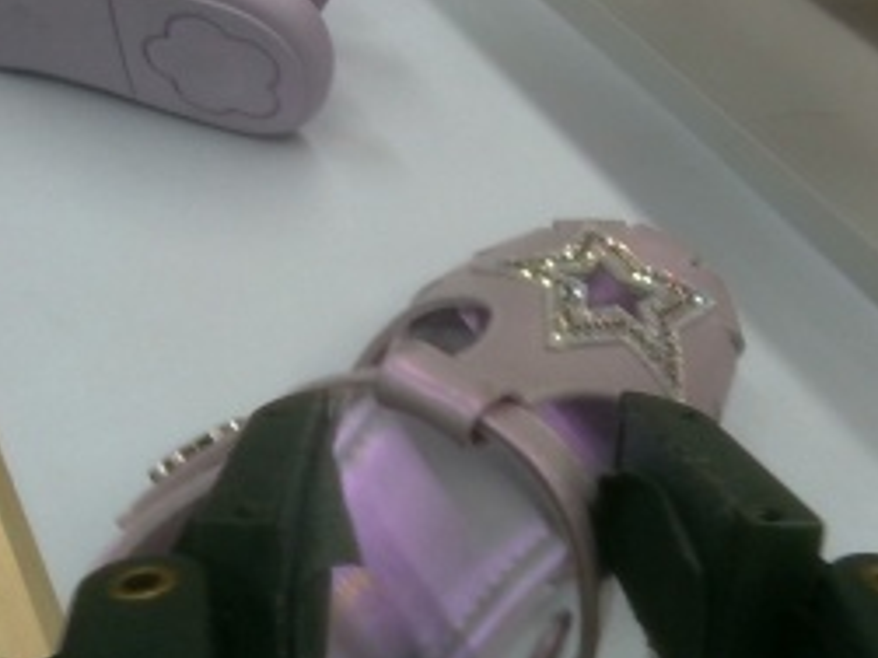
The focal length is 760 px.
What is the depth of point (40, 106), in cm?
22.4
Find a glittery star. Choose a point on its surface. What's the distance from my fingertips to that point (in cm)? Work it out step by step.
Where the fingertips would meet: at (460, 457), depth ≈ 11.2 cm
Glittery star: at (617, 302), depth ≈ 14.4 cm
Forward = object depth − fingertip depth = 14.4 − 11.2 = 3.2 cm
Right of the fingertips ≈ 3.2 cm
Down from the fingertips ≈ -2.7 cm
Distance = √(forward² + right² + down²) = √(3.2² + 3.2² + (-2.7)²) = 5.3 cm
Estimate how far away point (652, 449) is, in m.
0.09
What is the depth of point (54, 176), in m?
0.21
